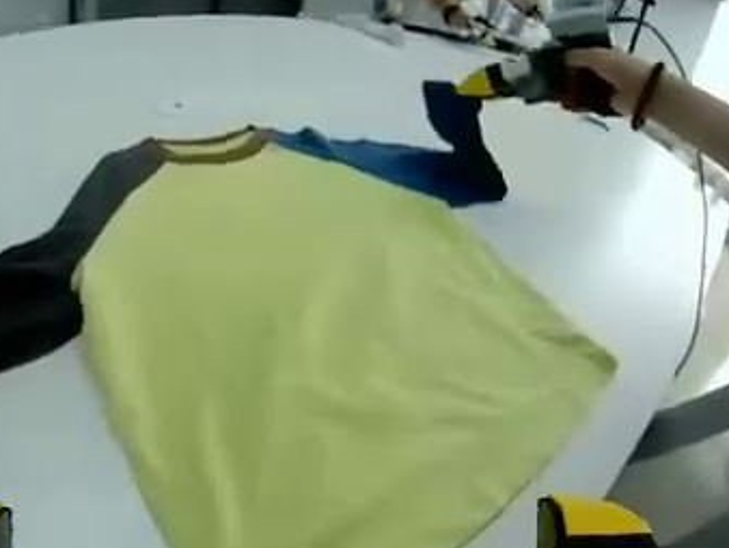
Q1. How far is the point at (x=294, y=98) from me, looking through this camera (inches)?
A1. 24.3 in from the camera.

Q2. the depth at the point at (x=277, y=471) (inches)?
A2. It's roughly 8.5 in from the lens.

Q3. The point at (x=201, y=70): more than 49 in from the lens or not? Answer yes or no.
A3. no

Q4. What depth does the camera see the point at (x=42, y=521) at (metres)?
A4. I'd estimate 0.152 m.

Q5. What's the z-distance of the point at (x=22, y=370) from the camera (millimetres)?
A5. It's roughly 205 mm from the lens.

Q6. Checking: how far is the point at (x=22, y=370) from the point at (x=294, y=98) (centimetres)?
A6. About 52.3 cm.

